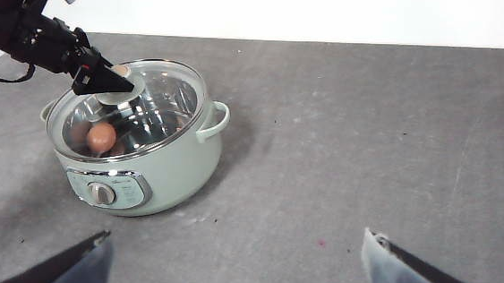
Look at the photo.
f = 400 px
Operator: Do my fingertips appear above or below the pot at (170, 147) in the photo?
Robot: below
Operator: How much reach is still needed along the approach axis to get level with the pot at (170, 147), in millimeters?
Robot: around 390 millimeters
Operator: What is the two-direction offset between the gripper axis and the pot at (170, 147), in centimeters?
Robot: left 9.9 centimeters / down 10.1 centimeters
